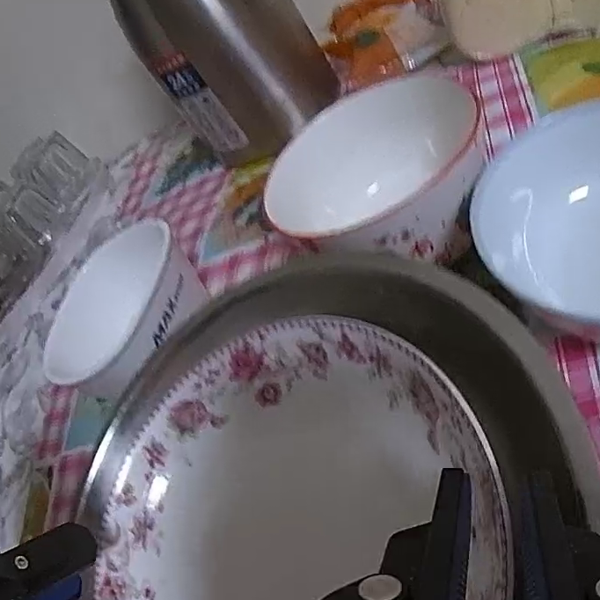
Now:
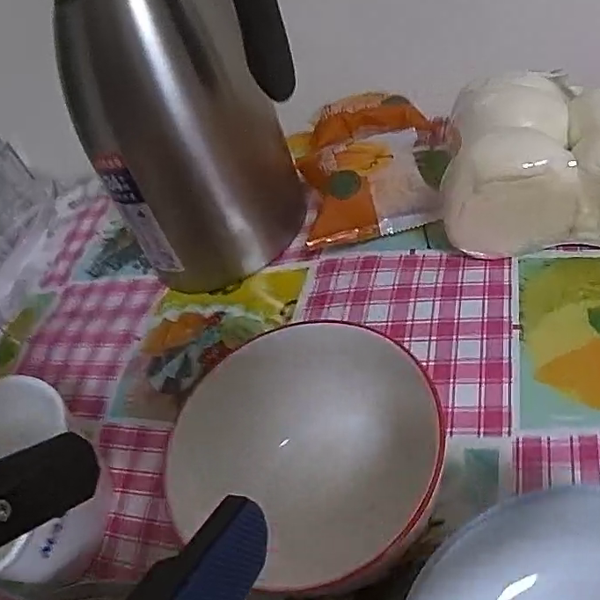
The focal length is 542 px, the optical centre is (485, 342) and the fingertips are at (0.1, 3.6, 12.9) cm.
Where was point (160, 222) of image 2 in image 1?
[222, 101]
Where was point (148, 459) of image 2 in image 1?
[243, 271]
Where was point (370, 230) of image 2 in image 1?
[395, 64]
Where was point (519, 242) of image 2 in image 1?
[515, 40]
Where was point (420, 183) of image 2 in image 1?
[427, 25]
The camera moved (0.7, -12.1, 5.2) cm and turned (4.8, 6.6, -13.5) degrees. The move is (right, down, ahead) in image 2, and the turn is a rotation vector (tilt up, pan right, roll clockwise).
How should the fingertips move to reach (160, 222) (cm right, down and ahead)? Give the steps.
Same point in image 1: (222, 101)
Lens distortion: too large to triangulate
Depth ≈ 27.7 cm
Right of the camera ≈ -19.5 cm
Down from the camera ≈ -7.2 cm
From the fingertips = (right, down, depth) − fingertips = (-19.5, -7.2, 27.7) − (0.1, 3.6, 12.9) = (-19.6, -10.8, 14.8) cm
Between the fingers? no
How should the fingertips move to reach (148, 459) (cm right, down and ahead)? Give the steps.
Same point in image 1: (243, 271)
Lens distortion: too large to triangulate
Depth ≈ 25.0 cm
Right of the camera ≈ -18.5 cm
Down from the camera ≈ 6.4 cm
From the fingertips = (right, down, depth) − fingertips = (-18.5, 6.4, 25.0) − (0.1, 3.6, 12.9) = (-18.6, 2.8, 12.1) cm
Between the fingers? no
